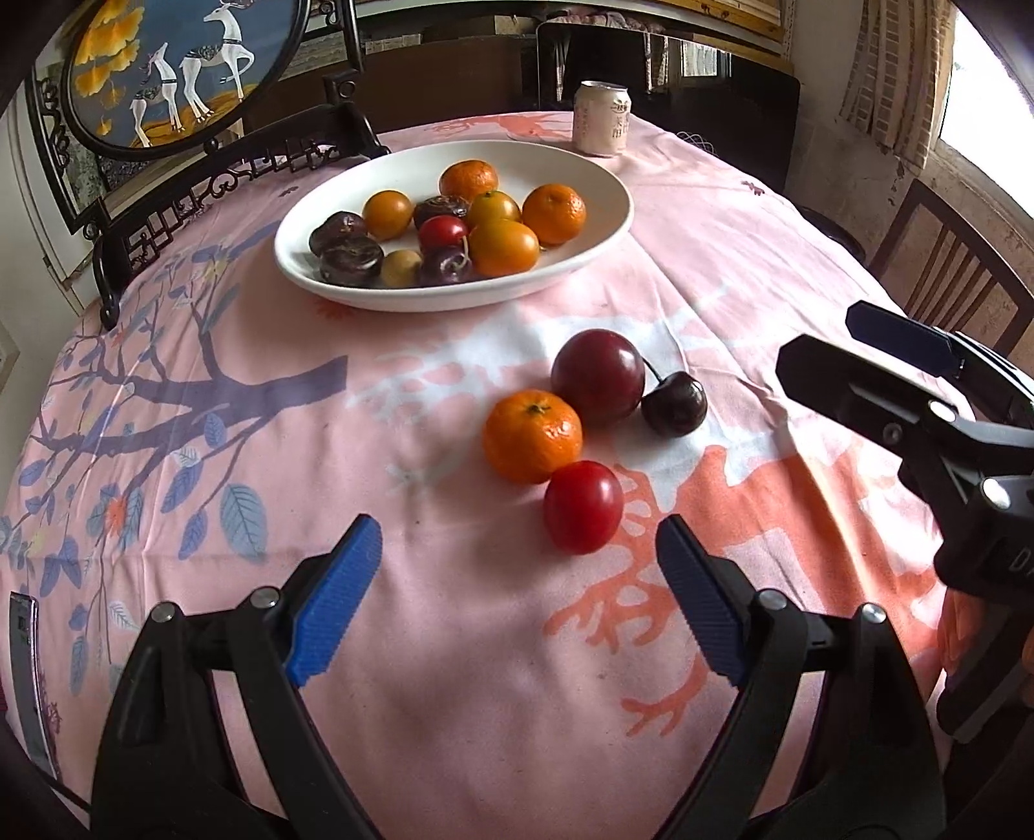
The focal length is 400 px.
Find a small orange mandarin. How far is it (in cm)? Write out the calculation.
Position in the image: (532, 436)
Edge pixels: (489, 463), (572, 407)
Span in the image = sqrt((572 - 489)^2 + (463 - 407)^2) = 100 px
Real span ≈ 3.7 cm
Depth = focal length * real span / span in the image = 400 * 3.7 / 100 = 14.8 cm
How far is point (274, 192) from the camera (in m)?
0.38
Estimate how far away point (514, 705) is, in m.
0.11
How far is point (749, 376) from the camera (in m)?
0.19
